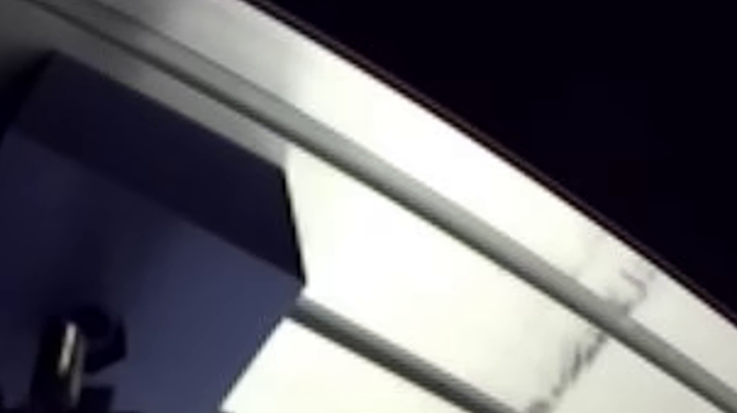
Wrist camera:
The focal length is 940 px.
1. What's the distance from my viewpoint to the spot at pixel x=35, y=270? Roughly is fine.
8 inches
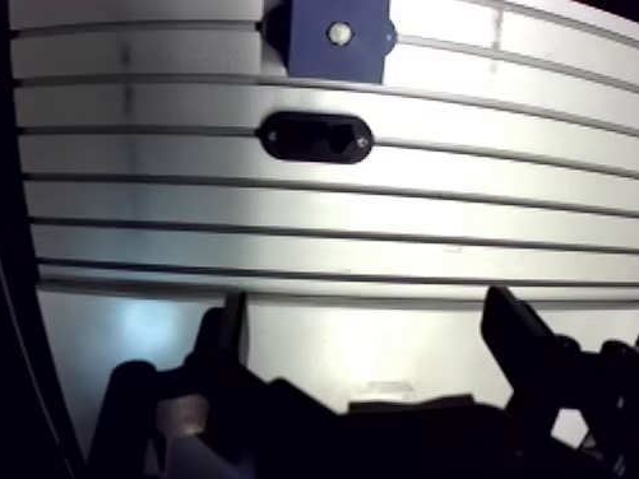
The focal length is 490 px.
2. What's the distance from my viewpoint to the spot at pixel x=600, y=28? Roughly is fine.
17 inches
